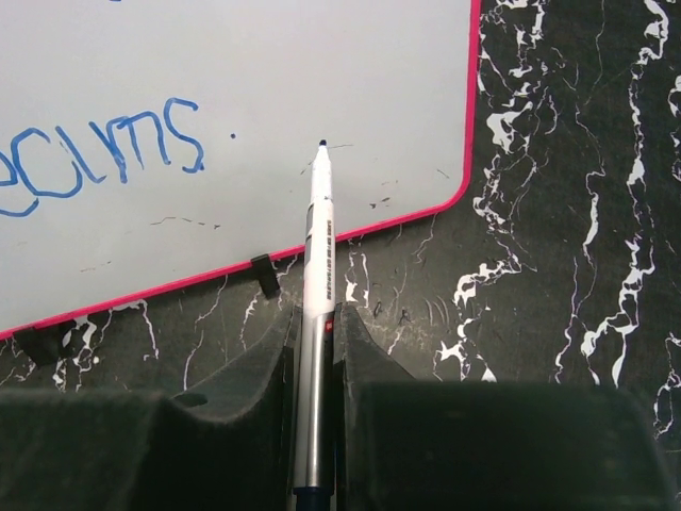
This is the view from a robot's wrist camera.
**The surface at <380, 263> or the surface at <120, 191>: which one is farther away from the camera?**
the surface at <380, 263>

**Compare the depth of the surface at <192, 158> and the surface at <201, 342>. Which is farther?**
the surface at <201, 342>

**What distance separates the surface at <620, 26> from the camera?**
around 0.439 m

